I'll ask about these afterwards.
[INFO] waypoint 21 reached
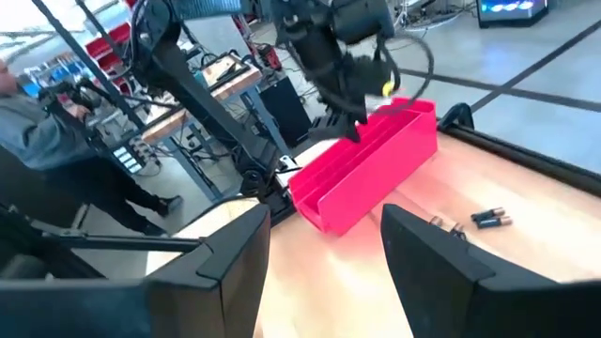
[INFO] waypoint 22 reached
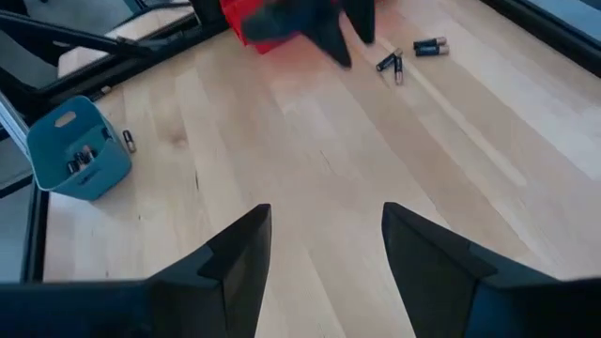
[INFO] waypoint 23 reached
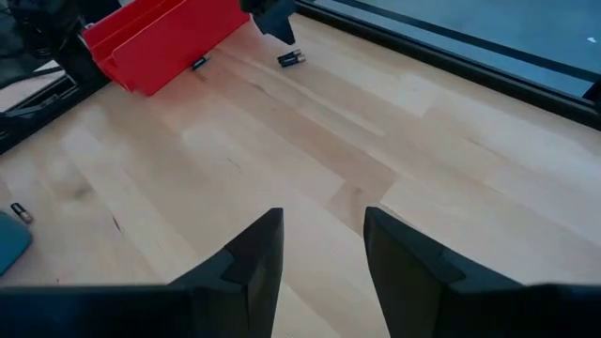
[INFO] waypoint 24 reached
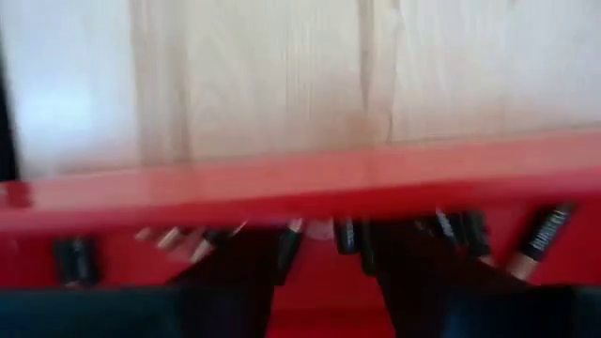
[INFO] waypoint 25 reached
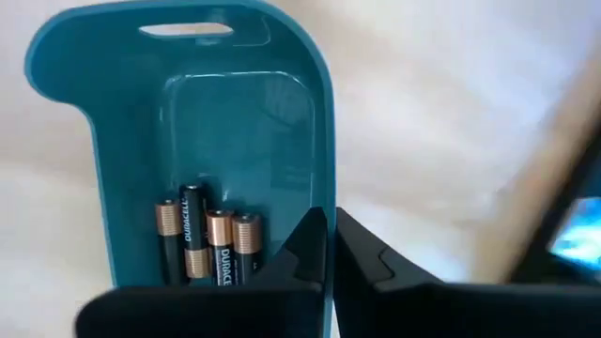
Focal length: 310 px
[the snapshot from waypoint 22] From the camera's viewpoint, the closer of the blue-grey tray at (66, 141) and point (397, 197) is point (397, 197).
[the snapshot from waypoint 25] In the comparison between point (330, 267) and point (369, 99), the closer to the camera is point (330, 267).
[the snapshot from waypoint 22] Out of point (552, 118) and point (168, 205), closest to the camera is point (552, 118).
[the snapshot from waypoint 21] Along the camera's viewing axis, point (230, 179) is 2.49 m out.
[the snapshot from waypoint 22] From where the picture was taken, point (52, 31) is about 0.47 m away.
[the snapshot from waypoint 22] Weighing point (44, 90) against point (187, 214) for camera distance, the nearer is point (187, 214).
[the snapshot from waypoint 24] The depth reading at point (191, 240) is 0.15 m.
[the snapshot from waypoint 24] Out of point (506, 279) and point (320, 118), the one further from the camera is point (320, 118).
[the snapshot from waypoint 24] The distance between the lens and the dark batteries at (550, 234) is 0.13 m.
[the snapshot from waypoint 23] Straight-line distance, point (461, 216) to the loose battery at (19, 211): 0.59 m.
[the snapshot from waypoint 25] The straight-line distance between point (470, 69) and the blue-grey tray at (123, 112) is 0.21 m.
